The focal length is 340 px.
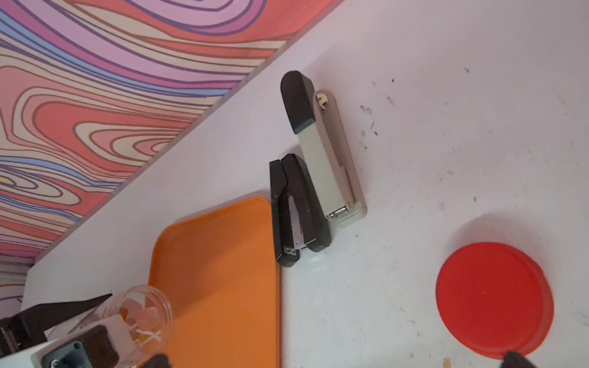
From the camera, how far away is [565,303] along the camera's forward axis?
20.1 centimetres

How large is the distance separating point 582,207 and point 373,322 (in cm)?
17.8

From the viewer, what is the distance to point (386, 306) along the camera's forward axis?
0.916 feet

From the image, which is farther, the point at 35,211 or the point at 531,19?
the point at 35,211

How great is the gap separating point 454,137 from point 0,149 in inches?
26.24

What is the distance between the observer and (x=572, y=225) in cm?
20.9

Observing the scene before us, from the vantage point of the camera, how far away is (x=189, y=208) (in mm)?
504

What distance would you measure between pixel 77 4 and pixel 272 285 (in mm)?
381

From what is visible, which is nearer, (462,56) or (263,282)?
(462,56)

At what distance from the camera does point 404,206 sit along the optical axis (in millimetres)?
293

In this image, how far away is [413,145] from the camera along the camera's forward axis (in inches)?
11.96

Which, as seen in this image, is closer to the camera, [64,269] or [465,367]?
[465,367]

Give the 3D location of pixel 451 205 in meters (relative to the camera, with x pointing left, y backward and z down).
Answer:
(-0.132, -0.267, 0.016)

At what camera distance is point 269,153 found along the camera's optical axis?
0.430 m

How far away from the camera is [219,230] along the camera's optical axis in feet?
1.452

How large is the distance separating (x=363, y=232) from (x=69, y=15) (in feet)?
1.384

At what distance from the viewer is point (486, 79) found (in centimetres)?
27.7

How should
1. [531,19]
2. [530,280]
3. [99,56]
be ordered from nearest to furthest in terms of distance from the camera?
[530,280] < [531,19] < [99,56]

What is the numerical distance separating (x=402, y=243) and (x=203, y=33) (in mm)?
377

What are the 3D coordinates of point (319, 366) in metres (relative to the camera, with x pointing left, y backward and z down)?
(-0.025, -0.304, 0.153)

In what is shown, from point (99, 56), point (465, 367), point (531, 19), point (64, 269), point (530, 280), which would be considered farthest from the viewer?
point (64, 269)

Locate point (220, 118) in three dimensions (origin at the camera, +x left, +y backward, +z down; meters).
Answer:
(0.106, -0.520, -0.091)

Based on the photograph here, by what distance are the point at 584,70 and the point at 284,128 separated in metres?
0.305
